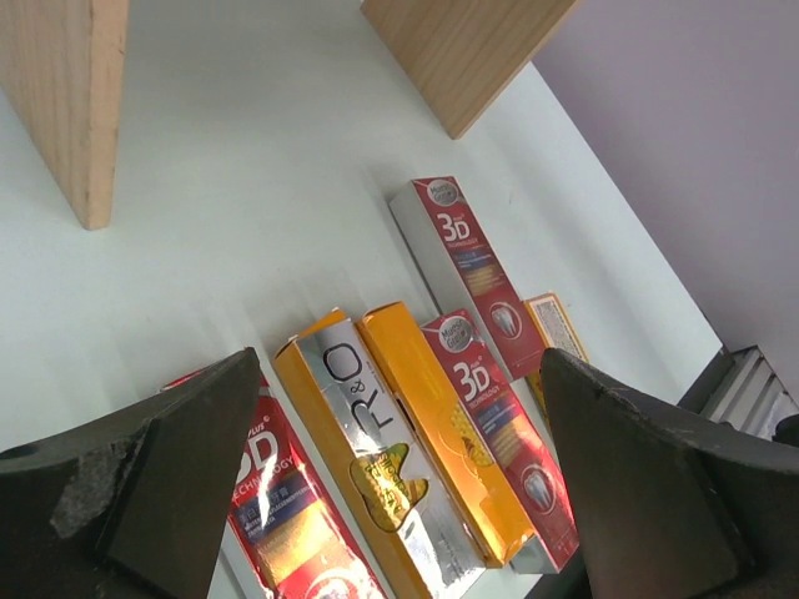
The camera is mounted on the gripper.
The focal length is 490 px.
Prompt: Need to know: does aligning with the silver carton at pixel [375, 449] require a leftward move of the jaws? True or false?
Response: True

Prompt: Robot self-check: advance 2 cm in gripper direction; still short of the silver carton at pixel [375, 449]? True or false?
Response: True

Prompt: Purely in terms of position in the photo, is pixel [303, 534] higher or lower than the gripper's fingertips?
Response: Lower

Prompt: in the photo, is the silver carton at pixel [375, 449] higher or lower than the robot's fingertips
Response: Lower

